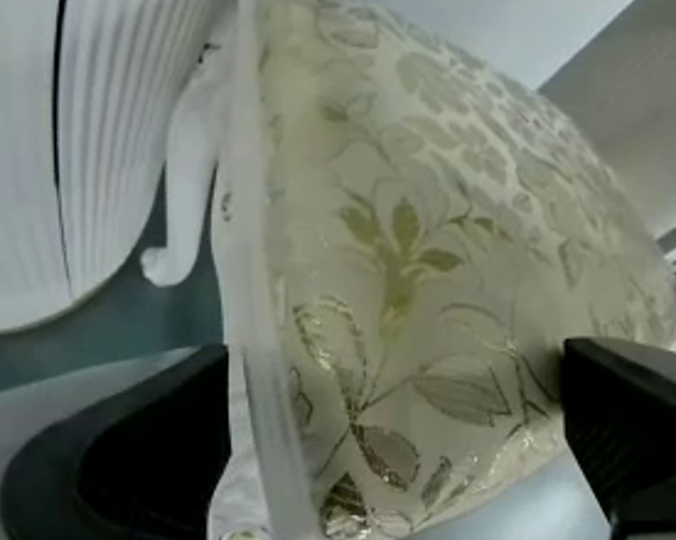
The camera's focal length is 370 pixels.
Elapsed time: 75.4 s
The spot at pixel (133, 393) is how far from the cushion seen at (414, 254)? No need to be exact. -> approx. 0.08 metres
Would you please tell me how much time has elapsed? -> The elapsed time is 75.4 seconds.
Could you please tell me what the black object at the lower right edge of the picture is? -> It is one of the gripper's fingers.
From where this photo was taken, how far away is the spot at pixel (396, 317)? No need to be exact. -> approx. 0.10 metres
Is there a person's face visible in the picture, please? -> No, there isn't.
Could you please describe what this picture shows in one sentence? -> A pale, cushion-like fabric item with a leafy floral pattern is between two black gripper fingers, with a white ribbed object and a curved white piece at the upper left.
